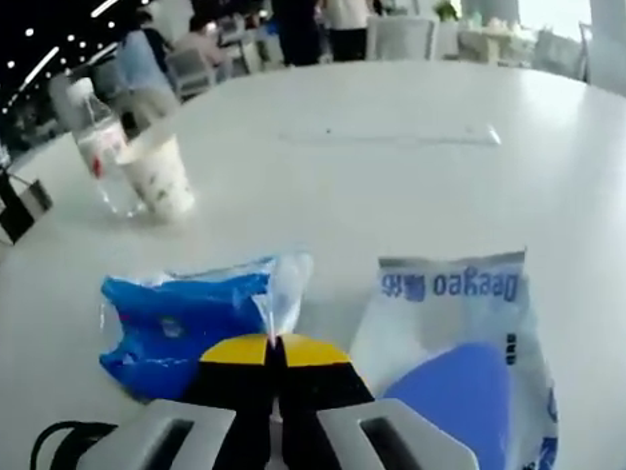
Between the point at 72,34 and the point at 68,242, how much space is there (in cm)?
590.3

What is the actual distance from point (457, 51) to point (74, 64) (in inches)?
265.43

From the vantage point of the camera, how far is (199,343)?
0.123 m

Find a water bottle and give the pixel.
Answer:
(102, 152)

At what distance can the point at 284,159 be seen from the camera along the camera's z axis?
331 millimetres

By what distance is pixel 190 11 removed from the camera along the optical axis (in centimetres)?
366.5

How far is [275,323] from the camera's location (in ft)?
0.359

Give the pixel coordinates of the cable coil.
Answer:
(71, 446)

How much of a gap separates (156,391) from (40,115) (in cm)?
533.6

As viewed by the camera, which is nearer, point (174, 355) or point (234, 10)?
point (174, 355)

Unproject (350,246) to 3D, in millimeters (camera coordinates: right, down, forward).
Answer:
(28, 9, 210)

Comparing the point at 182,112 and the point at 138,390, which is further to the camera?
the point at 182,112

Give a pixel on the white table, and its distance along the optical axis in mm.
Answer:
(402, 203), 237 mm

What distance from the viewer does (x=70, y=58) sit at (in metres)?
2.990

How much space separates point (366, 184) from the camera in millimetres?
266

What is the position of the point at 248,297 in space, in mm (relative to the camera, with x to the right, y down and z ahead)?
(-27, 27, 118)

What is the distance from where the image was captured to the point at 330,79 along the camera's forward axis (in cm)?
62.6

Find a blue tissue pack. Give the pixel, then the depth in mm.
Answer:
(183, 319), 126 mm

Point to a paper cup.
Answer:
(162,176)

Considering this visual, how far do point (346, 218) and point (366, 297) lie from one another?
79 millimetres

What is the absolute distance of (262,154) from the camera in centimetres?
35.2

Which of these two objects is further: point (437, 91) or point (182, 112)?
point (182, 112)
